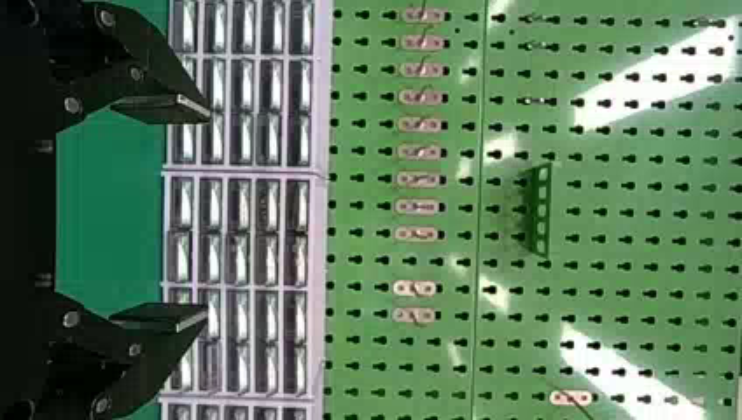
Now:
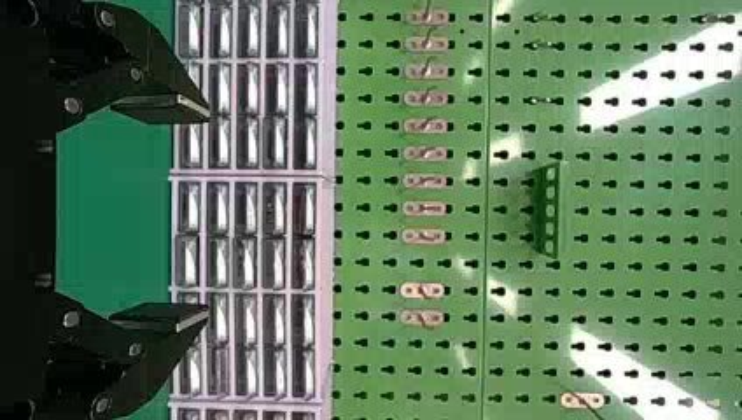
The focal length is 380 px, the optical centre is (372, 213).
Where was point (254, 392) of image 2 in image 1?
[245, 388]
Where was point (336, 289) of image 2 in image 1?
[329, 286]
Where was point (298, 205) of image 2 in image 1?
[291, 202]
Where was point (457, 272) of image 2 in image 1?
[450, 270]
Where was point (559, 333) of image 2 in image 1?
[549, 331]
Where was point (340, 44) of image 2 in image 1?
[335, 41]
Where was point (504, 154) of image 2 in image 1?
[498, 154]
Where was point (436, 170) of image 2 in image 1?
[429, 169]
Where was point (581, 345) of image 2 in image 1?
[571, 343]
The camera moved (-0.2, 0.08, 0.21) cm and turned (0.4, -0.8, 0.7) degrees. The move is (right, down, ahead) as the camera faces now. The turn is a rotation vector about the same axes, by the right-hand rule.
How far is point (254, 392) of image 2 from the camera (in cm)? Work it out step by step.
Match in image 1: (245, 388)
Lens distortion: small
Without the rotation = (245, 388) rotated by (-0.4, 0.8, -0.7) degrees = (253, 392)
Shift in x = 253 - 254 = -1 px, too small to triangulate
Depth by eye ~ 54.7 cm
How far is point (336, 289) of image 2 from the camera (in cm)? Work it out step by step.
Match in image 1: (329, 286)
Lens distortion: small
Without the rotation = (329, 286) rotated by (-0.4, 0.8, -0.7) degrees = (335, 289)
Shift in x = 335 - 336 = -1 px, too small to triangulate
Depth by eye ~ 69.9 cm
